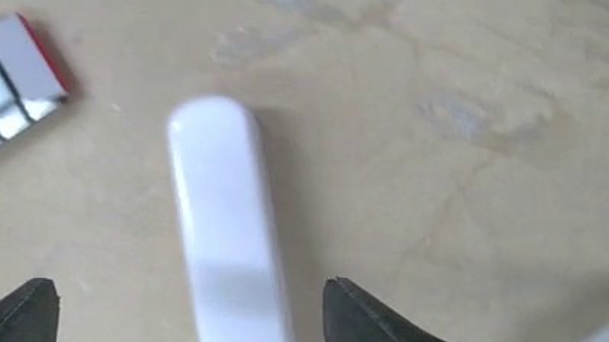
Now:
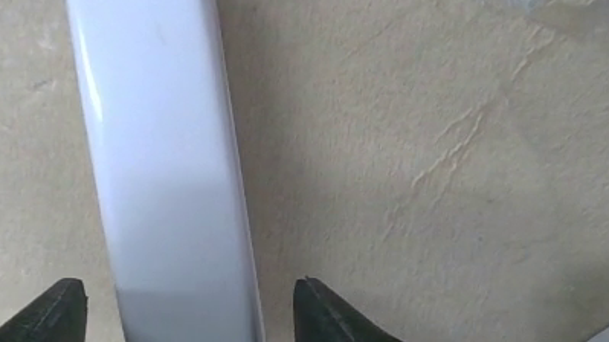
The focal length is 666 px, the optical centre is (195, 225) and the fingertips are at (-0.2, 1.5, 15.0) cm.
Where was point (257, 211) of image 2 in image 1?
[291, 274]
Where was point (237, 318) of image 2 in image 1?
[276, 339]
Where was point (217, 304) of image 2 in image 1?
[263, 331]
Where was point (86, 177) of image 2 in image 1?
[175, 252]
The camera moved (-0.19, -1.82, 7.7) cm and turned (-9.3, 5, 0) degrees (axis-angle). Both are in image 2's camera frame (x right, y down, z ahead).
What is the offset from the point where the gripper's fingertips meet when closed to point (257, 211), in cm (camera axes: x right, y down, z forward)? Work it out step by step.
In image 1: (291, 274)
Lens distortion: small
Corrected for the turn = (291, 274) rotated by (9.3, -5, 0) degrees = (232, 166)
Parallax in y = 166 - 211 = -45 px
Pixels from centre = 166 - 225 = -59 px
Depth = (focal length · move down - pixels from centre · move ahead) / parallax = (666 · (-1.82) - (-59) · 7.7) / (-45) = (-1212.12 - (-454.3)) / (-45) = -757.82 / (-45) = 16.8 cm
Right of the camera = (x - centre x) · depth / focal length = (257 - 195) · 16.8 / 666 = 1.6 cm
Down from the camera = (y - centre y) · depth / focal length = (211 - 225) · 16.8 / 666 = -0.4 cm
From the fingertips = (right, down, depth) - fingertips = (1.6, -0.4, 16.8) - (-0.2, 1.5, 15.0) = (1.8, -1.9, 1.8) cm
Between the fingers? no
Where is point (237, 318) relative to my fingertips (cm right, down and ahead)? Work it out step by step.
In image 1: (276, 339)
Lens distortion: small
Corrected for the turn = (276, 339) rotated by (9.3, -5, 0) degrees = (217, 229)
Parallax in y = 229 - 318 = -89 px
Pixels from centre = 229 - 225 = 4 px
Depth = (focal length · move down - pixels from centre · move ahead) / parallax = (666 · (-1.82) - 4 · 7.7) / (-89) = (-1212.12 - 30.8) / (-89) = -1242.92 / (-89) = 14.0 cm
Right of the camera = (x - centre x) · depth / focal length = (237 - 195) · 14.0 / 666 = 0.9 cm
Down from the camera = (y - centre y) · depth / focal length = (318 - 225) · 14.0 / 666 = 2.0 cm
From the fingertips = (right, down, depth) - fingertips = (0.9, 2.0, 14.0) - (-0.2, 1.5, 15.0) = (1.1, 0.5, -1.0) cm
Between the fingers? yes
